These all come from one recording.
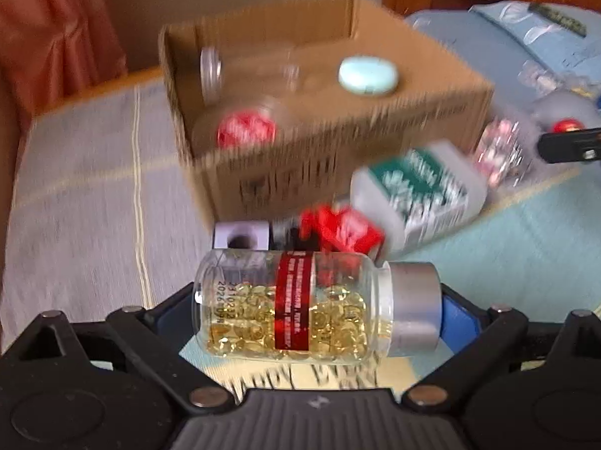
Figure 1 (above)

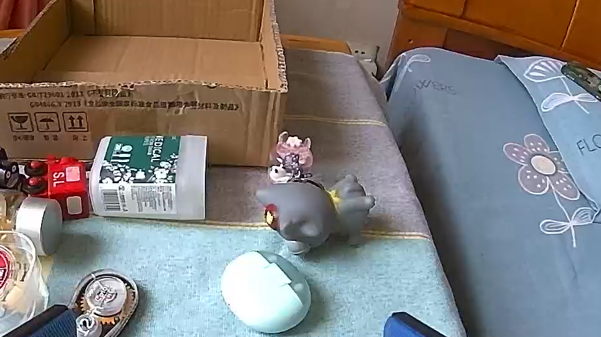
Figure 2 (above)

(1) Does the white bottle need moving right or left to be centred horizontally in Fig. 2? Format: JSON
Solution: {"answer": "right"}
